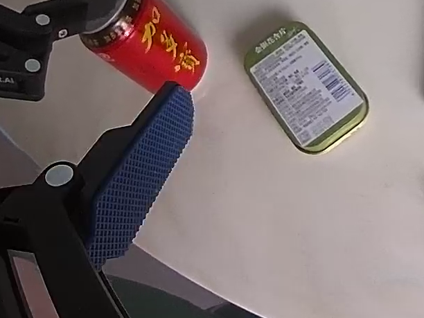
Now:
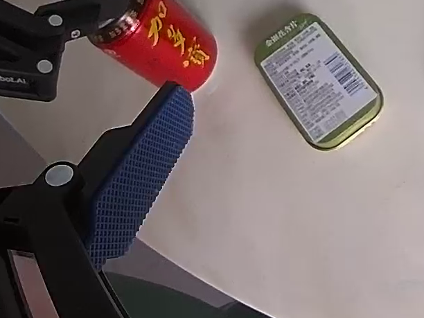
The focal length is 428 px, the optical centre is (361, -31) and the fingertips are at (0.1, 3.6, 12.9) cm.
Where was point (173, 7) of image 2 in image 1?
[165, 13]
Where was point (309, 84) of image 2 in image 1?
[297, 90]
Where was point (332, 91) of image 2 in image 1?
[319, 97]
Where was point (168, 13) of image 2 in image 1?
[162, 19]
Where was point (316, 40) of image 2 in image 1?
[304, 47]
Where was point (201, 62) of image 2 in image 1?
[192, 66]
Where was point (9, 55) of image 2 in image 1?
out of view
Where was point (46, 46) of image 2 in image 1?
[35, 45]
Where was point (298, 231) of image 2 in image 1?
[287, 232]
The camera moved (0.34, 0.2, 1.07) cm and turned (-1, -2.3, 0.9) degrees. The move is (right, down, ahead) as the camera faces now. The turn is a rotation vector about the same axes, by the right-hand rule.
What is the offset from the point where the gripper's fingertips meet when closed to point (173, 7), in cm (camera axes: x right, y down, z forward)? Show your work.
Match in image 1: (165, 13)
Lens distortion: too large to triangulate
Estimated depth: about 27.5 cm
Right of the camera: about -13.0 cm
Down from the camera: about 2.6 cm
From the fingertips = (right, down, depth) - fingertips = (-13.0, 2.6, 27.5) - (0.1, 3.6, 12.9) = (-13.1, -1.0, 14.6) cm
If I closed now, would that point be between the fingertips? no
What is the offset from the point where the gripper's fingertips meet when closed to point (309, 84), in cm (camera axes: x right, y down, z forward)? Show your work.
Match in image 1: (297, 90)
Lens distortion: small
With the camera's turn undone = (297, 90) rotated by (1, 2.3, -0.9) degrees = (317, 82)
Shift in x = 317 - 309 = 8 px, too small to triangulate
Estimated depth: about 27.7 cm
Right of the camera: about -3.5 cm
Down from the camera: about 7.7 cm
From the fingertips = (right, down, depth) - fingertips = (-3.5, 7.7, 27.7) - (0.1, 3.6, 12.9) = (-3.6, 4.1, 14.8) cm
If I closed now, would that point be between the fingertips? no
